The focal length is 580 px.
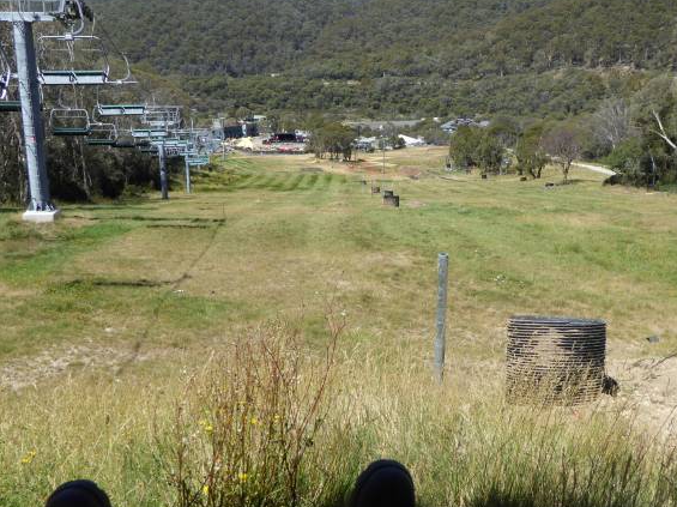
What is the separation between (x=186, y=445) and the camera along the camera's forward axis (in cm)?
263

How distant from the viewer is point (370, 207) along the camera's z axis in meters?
28.6

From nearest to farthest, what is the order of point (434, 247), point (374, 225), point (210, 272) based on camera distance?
point (210, 272) → point (434, 247) → point (374, 225)

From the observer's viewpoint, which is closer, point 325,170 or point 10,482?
point 10,482

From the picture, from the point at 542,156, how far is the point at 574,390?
5941 cm

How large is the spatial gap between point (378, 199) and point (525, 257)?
18.8 metres

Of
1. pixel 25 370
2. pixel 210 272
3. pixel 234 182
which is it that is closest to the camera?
pixel 25 370

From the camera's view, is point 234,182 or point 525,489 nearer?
point 525,489

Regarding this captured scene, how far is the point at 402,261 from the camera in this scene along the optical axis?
15.8m

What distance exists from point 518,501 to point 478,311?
942 cm

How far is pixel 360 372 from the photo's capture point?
170 inches

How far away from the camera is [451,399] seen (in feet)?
12.7

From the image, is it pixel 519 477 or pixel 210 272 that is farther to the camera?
pixel 210 272

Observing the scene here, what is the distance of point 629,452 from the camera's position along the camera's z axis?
286 centimetres

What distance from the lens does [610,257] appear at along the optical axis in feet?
55.7

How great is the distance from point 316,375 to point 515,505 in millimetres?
1796

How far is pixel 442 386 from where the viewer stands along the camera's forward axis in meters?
4.42

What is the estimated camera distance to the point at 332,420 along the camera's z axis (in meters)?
3.09

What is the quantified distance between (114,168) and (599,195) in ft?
119

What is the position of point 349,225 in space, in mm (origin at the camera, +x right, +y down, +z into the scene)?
(420, -1038, 21507)

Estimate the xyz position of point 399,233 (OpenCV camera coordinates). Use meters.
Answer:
(2.18, -0.73, 20.34)

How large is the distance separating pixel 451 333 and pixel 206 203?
78.0 feet

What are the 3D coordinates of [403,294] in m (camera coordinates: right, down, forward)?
(1.43, 0.89, 12.70)
